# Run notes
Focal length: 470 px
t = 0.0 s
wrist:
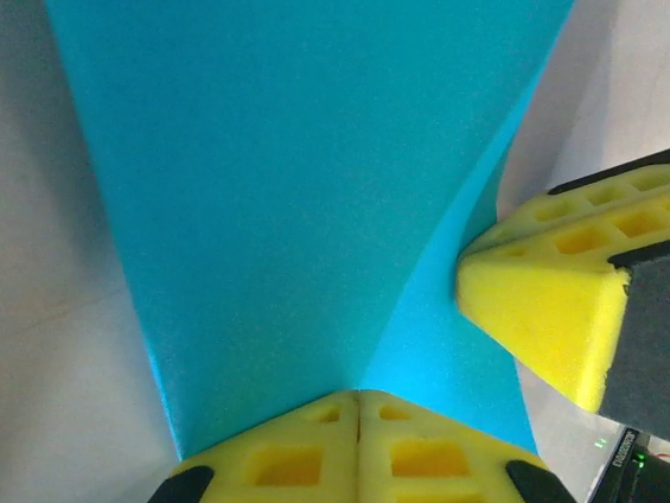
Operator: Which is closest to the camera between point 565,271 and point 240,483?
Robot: point 240,483
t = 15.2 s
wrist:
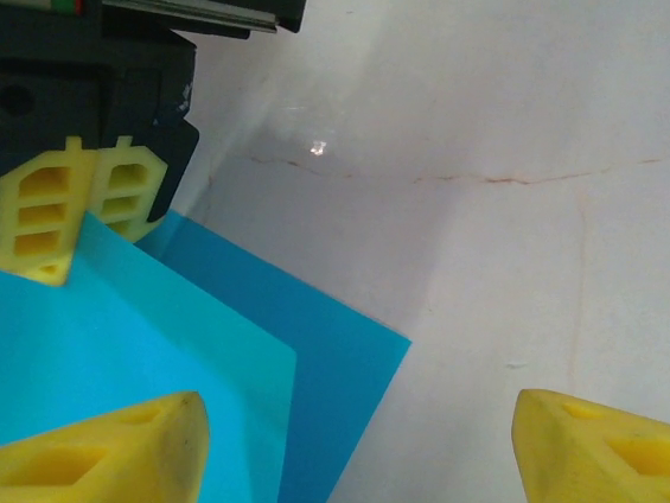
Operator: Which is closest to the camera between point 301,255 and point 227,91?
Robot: point 301,255
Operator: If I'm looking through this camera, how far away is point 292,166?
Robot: 7 inches
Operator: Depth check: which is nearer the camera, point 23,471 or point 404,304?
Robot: point 23,471
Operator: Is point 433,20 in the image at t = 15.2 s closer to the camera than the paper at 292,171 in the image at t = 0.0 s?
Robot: nope
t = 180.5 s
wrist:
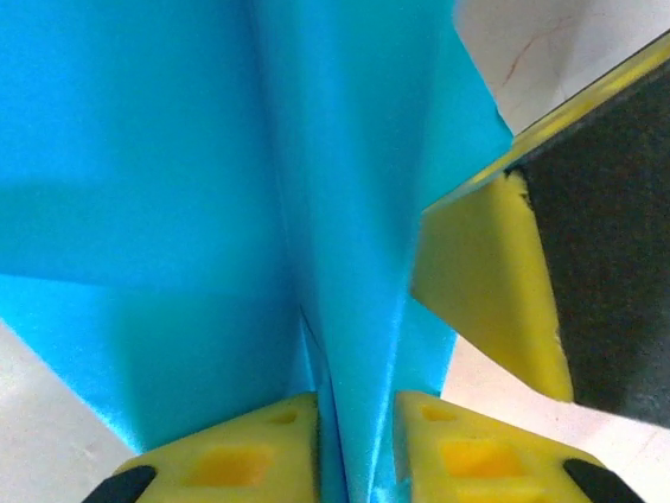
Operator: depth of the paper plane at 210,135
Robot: 3 inches
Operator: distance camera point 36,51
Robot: 3 inches
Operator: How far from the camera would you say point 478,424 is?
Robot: 3 inches
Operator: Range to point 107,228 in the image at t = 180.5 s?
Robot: 3 inches
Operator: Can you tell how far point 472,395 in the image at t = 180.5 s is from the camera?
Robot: 5 inches
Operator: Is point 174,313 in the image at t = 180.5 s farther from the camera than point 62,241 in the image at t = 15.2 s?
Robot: nope
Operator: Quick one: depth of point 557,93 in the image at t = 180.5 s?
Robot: 4 inches
